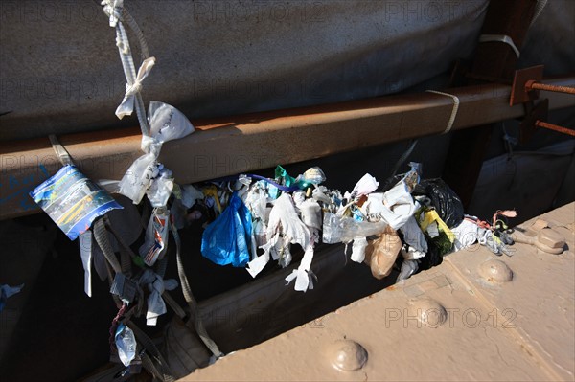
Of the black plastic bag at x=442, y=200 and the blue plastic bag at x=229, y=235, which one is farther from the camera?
The black plastic bag, by depth.

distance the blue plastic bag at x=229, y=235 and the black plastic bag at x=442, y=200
About 0.518 m, straight-line.

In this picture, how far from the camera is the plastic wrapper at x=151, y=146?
Roughly 0.912 m.

